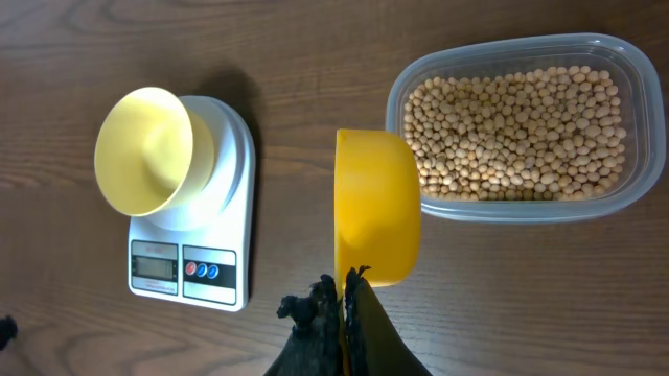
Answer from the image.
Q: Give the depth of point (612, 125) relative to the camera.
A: around 0.217 meters
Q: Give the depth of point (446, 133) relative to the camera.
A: around 0.250 meters
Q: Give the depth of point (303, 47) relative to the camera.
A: around 0.360 meters
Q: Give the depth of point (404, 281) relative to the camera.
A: around 0.298 meters
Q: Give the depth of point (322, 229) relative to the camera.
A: around 0.329 meters
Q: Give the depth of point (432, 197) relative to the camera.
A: around 0.237 meters
